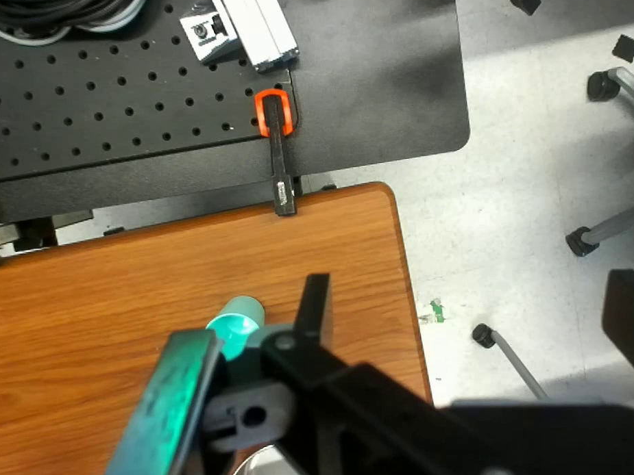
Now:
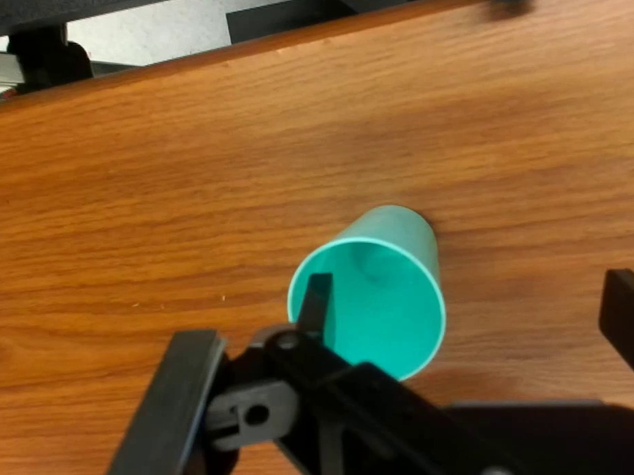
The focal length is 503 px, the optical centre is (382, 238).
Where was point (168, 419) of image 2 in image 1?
on the gripper
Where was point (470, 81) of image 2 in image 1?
[273, 242]
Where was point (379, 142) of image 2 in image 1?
[235, 268]
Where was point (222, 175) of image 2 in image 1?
[157, 287]
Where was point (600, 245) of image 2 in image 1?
[333, 305]
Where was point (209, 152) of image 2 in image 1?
[150, 277]
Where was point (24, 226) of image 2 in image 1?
[36, 322]
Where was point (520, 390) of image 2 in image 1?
hidden
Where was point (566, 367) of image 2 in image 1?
hidden
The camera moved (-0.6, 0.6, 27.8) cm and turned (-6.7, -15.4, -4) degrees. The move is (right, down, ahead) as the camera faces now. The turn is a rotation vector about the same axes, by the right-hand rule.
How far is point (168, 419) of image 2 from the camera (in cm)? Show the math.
In image 1: it moves with the camera, so can't triangulate
Depth by eye ≈ 8.9 cm
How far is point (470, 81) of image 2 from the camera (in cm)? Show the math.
In image 1: (273, 242)
Lens distortion: small
Without the rotation = (273, 242) rotated by (6.7, 15.4, 4) degrees = (412, 180)
Parallax in y = 180 - 81 = 99 px
Pixels from centre = 180 - 238 = -58 px
Depth = (focal length * move down - pixels from centre * move ahead) / parallax = (503 * 0.6 - (-58) * 27.8) / 99 = (301.8 - (-1612.4)) / 99 = 1914.2 / 99 = 19.3 cm
